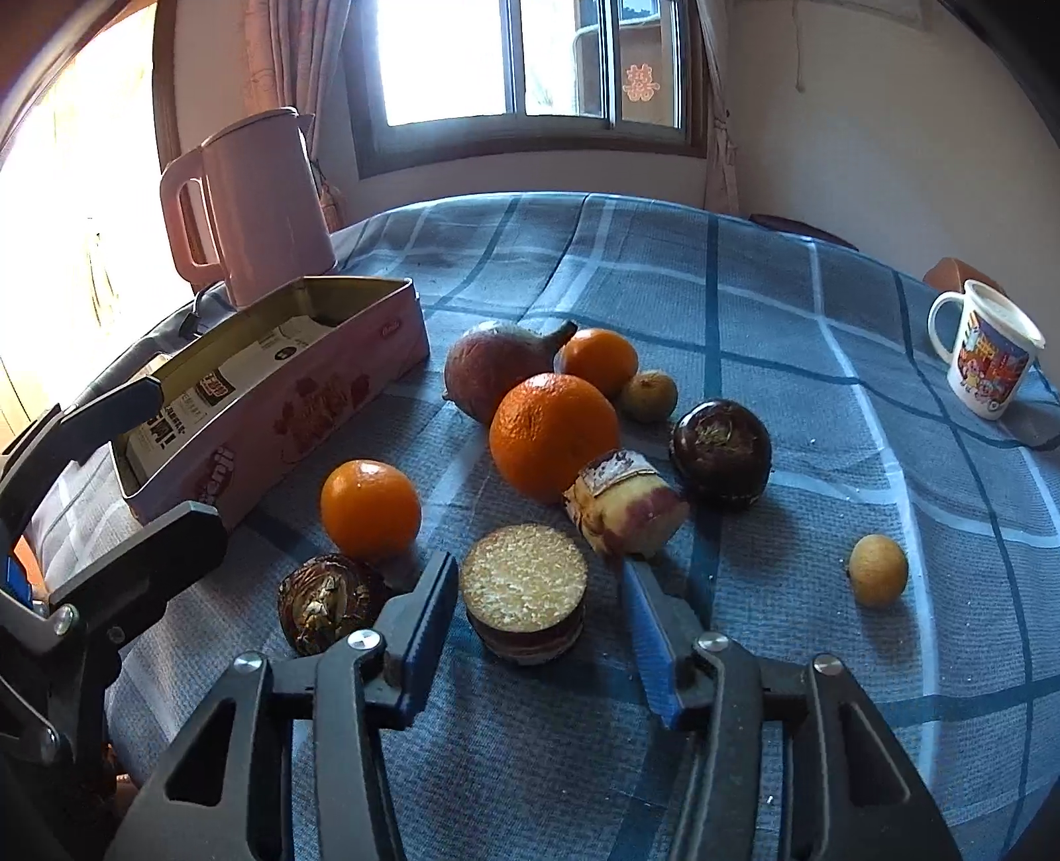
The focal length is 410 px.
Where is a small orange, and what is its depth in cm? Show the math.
Location: (554, 422)
Endpoints: (501, 476), (596, 389)
Apparent span = sqrt((596 - 501)^2 + (476 - 389)^2) = 129 px
True span ≈ 4.6 cm
Distance from the camera = focal length * true span / apparent span = 410 * 4.6 / 129 = 14.6 cm
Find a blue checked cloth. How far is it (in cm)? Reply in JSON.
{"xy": [554, 760], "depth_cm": 8.8}
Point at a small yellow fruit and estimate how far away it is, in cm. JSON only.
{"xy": [874, 575], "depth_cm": 10.2}
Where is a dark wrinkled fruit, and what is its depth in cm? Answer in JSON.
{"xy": [719, 446], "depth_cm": 14.0}
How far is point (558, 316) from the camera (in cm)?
26.1
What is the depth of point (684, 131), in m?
1.53
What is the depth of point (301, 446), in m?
0.18
